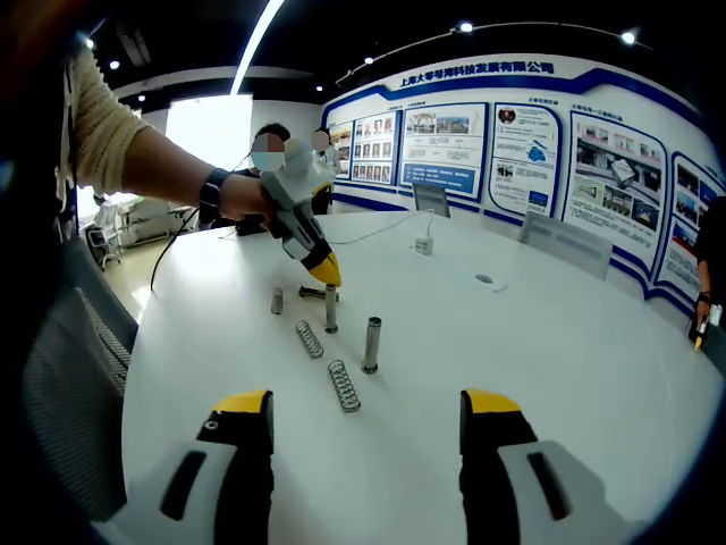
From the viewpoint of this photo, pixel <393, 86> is 245.9 centimeters away.
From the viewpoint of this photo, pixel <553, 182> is 139.2 centimeters away.
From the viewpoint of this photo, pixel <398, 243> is 62.3 centimeters away.
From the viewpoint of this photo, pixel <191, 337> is 22.2 centimeters away.
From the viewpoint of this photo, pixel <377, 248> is 57.6 centimeters away.
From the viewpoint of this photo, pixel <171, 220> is 311.9 centimeters away.
